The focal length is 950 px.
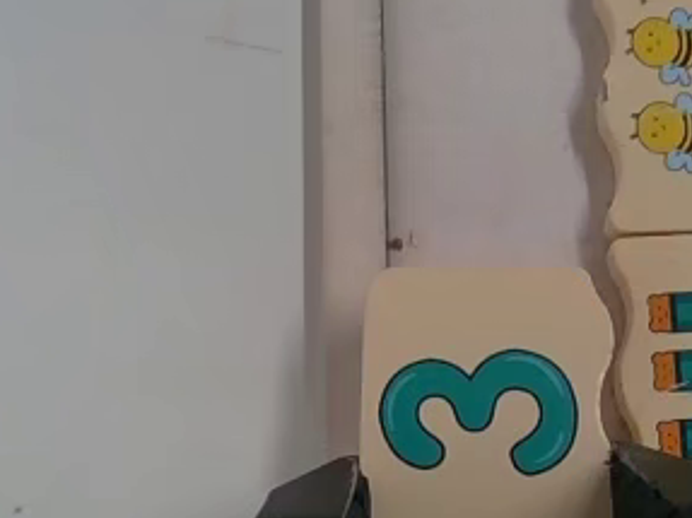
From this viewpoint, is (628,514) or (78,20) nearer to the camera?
(628,514)

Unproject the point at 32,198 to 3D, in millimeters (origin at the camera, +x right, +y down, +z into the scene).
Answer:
(-42, -8, 131)

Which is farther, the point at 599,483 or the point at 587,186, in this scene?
the point at 587,186

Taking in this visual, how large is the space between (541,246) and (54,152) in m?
0.07

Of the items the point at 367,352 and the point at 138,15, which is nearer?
the point at 367,352

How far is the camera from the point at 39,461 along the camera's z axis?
120mm

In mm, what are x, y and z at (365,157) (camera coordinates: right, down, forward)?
(3, -13, 127)

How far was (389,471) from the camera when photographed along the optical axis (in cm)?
9.5

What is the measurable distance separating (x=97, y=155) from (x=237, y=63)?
22 mm

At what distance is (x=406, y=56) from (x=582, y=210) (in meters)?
0.03

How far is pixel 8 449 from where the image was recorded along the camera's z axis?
121 millimetres

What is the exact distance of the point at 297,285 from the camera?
0.12 meters

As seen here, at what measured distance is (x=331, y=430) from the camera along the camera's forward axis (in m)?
0.12

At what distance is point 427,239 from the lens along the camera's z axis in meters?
0.12

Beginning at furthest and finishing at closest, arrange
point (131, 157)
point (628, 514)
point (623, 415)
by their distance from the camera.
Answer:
point (131, 157)
point (623, 415)
point (628, 514)

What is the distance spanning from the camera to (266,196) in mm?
127

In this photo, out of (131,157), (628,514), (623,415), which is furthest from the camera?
(131,157)

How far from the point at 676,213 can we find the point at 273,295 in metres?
0.05

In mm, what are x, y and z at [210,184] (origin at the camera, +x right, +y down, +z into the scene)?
(-18, -9, 129)

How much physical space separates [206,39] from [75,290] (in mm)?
39

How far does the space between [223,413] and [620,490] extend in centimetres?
5.1

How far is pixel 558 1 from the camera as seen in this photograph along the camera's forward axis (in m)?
0.13

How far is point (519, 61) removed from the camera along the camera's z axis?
12.8cm
